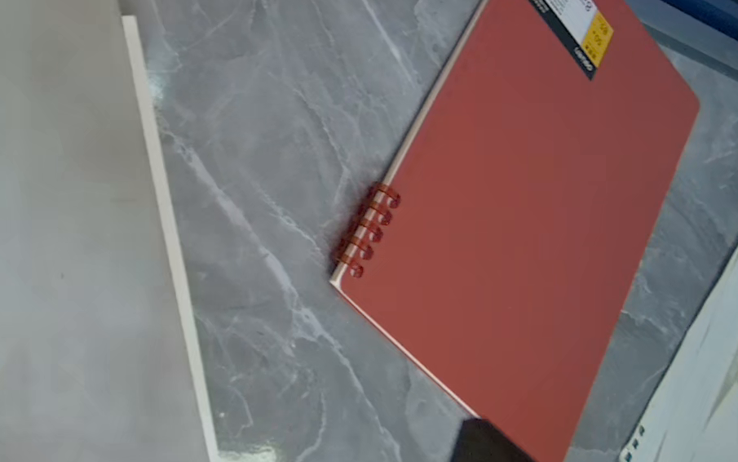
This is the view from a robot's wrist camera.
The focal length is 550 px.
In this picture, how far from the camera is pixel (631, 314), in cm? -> 42.5
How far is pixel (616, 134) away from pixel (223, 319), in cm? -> 28.3
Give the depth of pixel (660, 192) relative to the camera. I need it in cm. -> 43.3
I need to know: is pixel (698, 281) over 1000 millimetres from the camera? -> No
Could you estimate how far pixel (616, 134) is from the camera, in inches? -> 15.9
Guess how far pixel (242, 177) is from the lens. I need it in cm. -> 24.3
